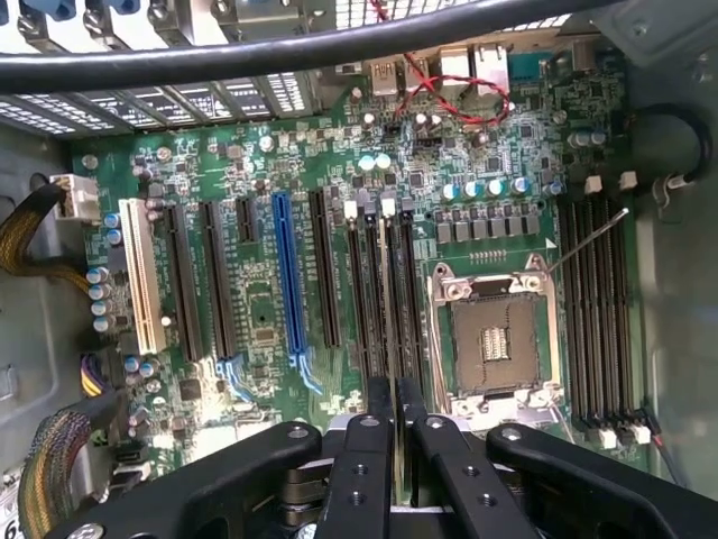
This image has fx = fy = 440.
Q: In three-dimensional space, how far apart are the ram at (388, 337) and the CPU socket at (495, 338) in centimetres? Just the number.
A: 6.4
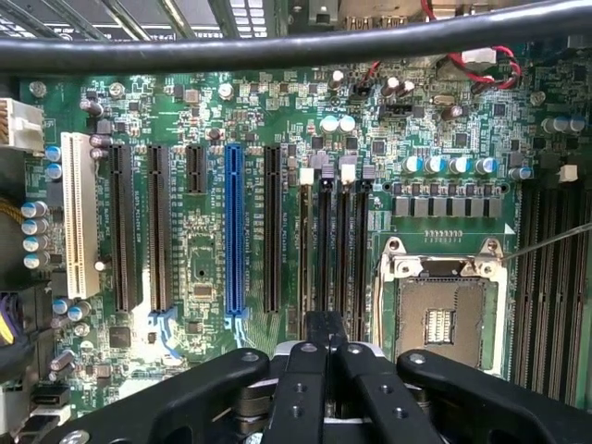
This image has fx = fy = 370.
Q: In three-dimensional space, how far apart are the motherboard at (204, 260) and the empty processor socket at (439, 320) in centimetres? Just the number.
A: 13.8
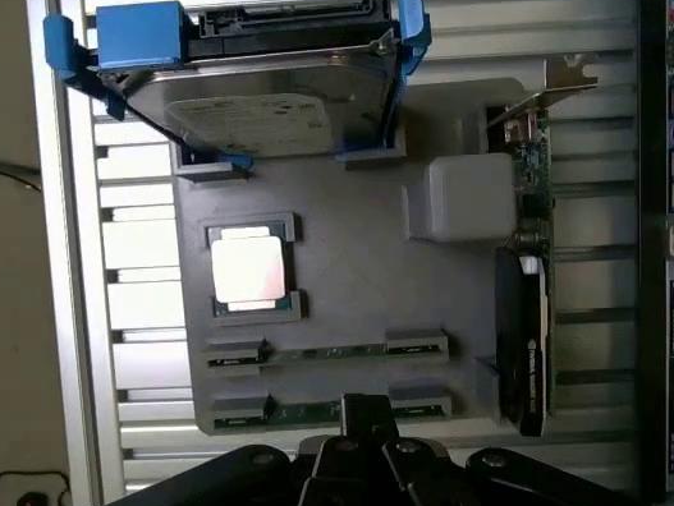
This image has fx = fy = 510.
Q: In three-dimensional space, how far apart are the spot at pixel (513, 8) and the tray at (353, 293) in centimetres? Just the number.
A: 20.0
